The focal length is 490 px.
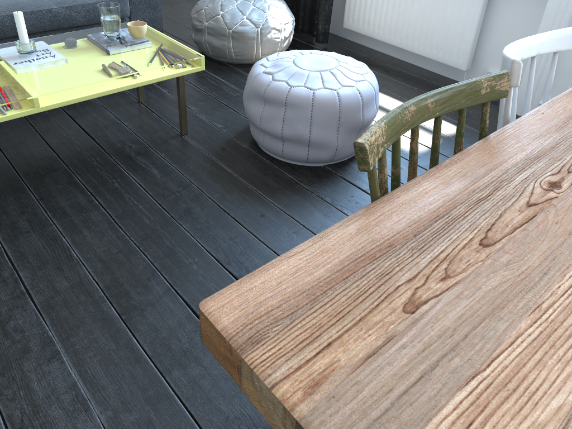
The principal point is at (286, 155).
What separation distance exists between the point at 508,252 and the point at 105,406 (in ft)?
3.38

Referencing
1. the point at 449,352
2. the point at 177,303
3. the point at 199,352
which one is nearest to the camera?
the point at 449,352

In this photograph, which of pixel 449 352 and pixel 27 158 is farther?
pixel 27 158

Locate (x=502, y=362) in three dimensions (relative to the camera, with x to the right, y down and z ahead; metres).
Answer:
(0.24, 0.23, 0.54)

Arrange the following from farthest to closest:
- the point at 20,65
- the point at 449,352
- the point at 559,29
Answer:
1. the point at 20,65
2. the point at 559,29
3. the point at 449,352

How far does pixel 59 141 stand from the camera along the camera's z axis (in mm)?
2233

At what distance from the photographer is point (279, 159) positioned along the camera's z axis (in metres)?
2.20

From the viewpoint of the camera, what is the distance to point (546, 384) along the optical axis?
52cm

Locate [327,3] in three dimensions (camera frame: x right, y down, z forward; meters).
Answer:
(0.28, -1.03, 3.33)

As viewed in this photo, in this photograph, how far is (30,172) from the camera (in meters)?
2.01

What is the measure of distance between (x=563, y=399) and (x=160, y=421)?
0.97 meters

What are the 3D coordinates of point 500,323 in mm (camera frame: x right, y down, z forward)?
(255, 199, 584)

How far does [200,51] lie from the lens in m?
3.29

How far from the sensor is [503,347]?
557mm

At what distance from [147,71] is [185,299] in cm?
101

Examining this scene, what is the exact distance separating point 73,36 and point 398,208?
12.1 meters

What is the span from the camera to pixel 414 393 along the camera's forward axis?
0.50 m

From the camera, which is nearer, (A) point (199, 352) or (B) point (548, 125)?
(B) point (548, 125)

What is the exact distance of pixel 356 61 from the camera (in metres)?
2.30

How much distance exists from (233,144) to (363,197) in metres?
0.67

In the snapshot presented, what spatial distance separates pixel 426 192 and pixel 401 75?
2.42m

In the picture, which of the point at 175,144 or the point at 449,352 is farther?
the point at 175,144

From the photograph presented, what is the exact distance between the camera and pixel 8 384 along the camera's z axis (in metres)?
1.24
